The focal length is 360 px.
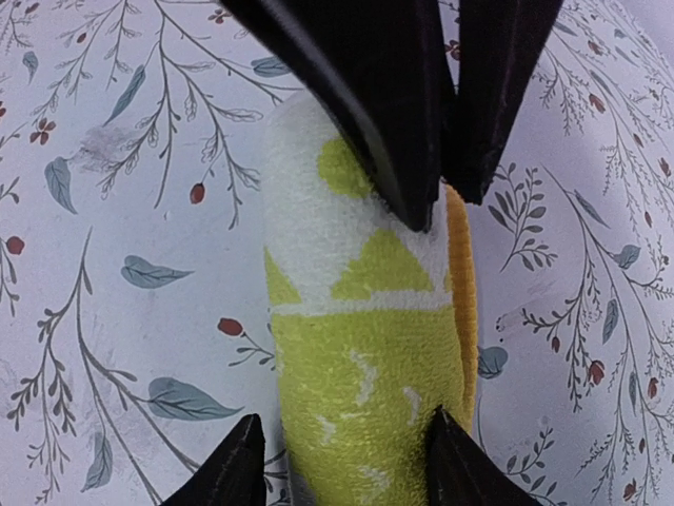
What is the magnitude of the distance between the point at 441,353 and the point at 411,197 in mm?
42

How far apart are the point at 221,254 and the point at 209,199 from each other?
0.84 inches

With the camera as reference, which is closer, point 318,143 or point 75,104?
point 318,143

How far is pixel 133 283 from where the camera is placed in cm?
11.1

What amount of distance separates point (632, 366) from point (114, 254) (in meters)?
0.23

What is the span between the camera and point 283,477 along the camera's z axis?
0.10 metres

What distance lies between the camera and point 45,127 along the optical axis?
120 millimetres

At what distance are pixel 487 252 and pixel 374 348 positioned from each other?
0.08m

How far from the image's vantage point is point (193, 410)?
103mm

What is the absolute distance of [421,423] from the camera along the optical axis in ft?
0.26

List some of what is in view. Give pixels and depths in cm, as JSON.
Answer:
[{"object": "yellow-green towel roll", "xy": [358, 348], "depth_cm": 7.5}]

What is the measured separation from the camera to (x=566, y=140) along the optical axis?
0.16 metres

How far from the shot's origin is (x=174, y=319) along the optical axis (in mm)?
110

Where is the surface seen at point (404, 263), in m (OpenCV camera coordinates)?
(0.015, 0.003, 0.079)

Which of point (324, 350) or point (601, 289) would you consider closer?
point (324, 350)

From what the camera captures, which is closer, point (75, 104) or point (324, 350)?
point (324, 350)

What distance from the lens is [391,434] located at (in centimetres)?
7.4

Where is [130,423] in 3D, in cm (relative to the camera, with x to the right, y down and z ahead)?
(-7.0, 5.8, 9.8)
